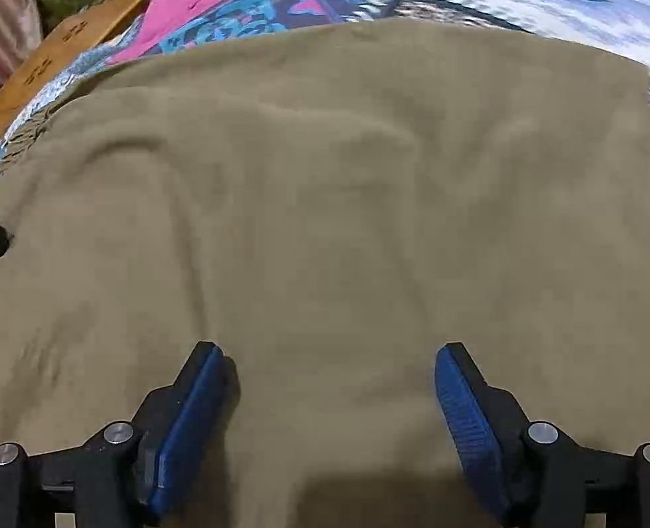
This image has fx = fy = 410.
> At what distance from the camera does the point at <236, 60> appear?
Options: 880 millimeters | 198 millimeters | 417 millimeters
198 millimeters
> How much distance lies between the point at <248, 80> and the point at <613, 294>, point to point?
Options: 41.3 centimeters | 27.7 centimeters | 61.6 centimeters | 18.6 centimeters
18.6 centimeters
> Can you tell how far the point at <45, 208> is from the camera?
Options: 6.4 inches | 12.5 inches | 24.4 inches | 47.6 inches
6.4 inches
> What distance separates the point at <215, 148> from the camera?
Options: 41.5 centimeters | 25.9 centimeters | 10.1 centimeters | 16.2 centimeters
16.2 centimeters
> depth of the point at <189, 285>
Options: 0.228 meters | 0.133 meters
0.133 meters
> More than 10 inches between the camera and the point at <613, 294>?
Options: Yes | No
No
